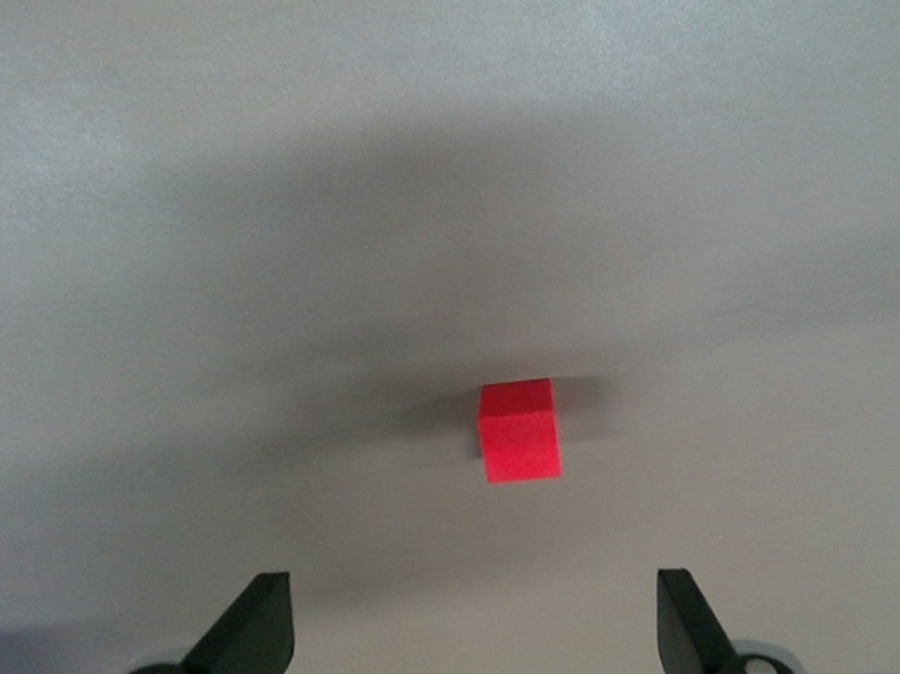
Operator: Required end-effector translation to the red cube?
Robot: 1.3 cm right, then 1.3 cm up, then 12.0 cm forward
